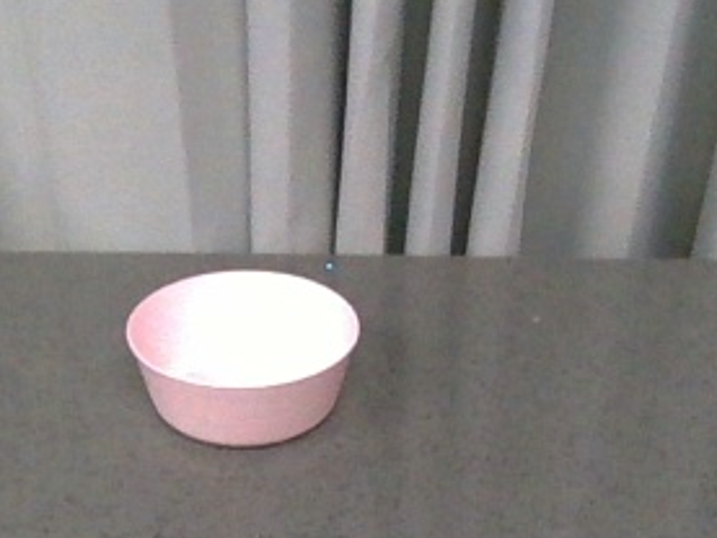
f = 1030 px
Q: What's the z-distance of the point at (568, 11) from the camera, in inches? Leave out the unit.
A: 26
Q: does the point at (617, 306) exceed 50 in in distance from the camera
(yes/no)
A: no
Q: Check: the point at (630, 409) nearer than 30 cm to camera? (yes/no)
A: no
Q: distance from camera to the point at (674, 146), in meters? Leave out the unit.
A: 0.72
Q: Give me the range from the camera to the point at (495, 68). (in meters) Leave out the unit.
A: 0.66
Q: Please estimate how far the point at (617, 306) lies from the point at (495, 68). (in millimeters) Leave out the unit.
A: 168
